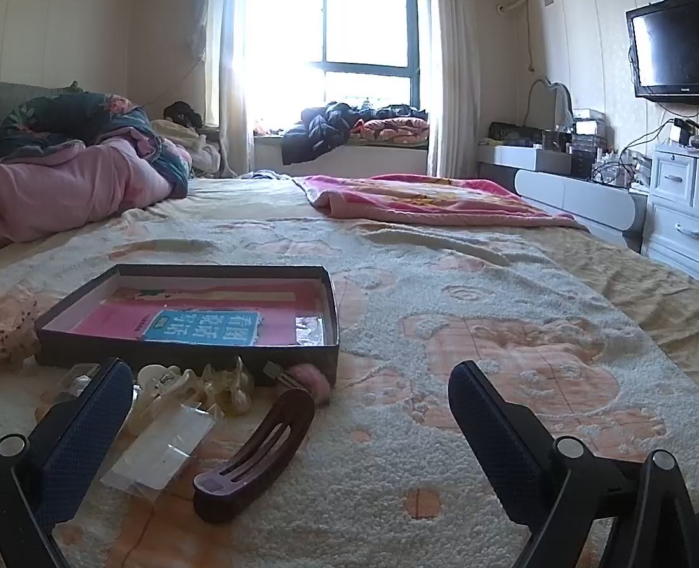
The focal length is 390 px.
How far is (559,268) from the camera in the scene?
65.0 cm

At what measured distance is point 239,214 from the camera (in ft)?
3.382

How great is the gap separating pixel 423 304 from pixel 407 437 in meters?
0.263

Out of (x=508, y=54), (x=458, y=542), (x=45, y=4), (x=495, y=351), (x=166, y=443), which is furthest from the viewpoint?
(x=508, y=54)

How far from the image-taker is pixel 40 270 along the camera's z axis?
20.93 inches

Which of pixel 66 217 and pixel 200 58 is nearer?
pixel 66 217

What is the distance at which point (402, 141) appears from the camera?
115.08 inches

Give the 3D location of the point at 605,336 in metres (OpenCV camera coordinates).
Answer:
(0.318, 0.069, 0.402)

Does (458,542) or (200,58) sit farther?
(200,58)

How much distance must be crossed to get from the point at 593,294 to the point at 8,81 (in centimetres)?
242.5

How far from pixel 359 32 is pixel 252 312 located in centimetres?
359.6

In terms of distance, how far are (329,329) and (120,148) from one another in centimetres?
93.4

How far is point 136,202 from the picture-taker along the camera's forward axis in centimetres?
101.7

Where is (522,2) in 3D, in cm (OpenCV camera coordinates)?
(158.0, -227.7, 241.1)

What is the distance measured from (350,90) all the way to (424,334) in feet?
11.104

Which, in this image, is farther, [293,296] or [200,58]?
[200,58]

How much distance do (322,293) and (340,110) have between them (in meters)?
2.801

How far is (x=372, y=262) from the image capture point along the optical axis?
2.217ft

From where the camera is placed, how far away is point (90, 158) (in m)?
0.845

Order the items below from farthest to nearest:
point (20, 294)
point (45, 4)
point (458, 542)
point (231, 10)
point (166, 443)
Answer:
point (231, 10) > point (45, 4) > point (20, 294) > point (166, 443) > point (458, 542)

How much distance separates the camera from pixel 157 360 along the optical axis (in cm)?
29.5

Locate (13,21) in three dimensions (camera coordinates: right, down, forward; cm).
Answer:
(-169.4, -136.6, 108.4)

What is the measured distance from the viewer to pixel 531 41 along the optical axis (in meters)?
2.499
